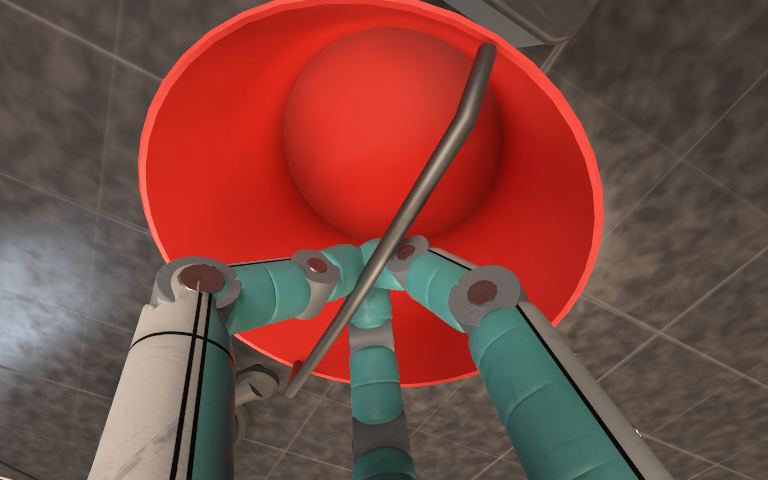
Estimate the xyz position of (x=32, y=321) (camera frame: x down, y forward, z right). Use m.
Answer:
(0.195, 0.775, -0.839)

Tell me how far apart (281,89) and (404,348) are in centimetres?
19.4

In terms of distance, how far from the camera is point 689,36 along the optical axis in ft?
1.577

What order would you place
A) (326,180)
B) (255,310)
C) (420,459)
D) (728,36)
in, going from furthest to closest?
(420,459)
(728,36)
(326,180)
(255,310)

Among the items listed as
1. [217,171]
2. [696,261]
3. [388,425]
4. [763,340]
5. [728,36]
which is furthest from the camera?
[763,340]

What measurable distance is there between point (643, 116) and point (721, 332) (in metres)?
0.591

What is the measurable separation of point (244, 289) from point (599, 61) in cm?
62.4

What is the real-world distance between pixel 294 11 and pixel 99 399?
1.232 meters

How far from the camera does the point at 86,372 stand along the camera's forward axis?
85.8 cm

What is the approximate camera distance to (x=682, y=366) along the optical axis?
2.652ft

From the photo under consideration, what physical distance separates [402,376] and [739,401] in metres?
1.199

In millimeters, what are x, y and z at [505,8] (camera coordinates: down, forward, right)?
(-230, 323, 121)

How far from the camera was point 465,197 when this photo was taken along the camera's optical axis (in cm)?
27.3

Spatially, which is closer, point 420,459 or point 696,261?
point 696,261

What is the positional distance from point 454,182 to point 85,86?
2.085 feet

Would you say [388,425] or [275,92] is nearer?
[388,425]

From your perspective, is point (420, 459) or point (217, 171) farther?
point (420, 459)

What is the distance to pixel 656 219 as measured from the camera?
62.1cm

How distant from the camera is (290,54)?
0.586 ft

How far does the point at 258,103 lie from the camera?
199mm

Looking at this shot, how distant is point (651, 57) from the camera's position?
0.494 meters

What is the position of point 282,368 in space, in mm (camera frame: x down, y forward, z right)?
(331, 837, -262)

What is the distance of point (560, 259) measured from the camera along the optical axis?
0.515 ft
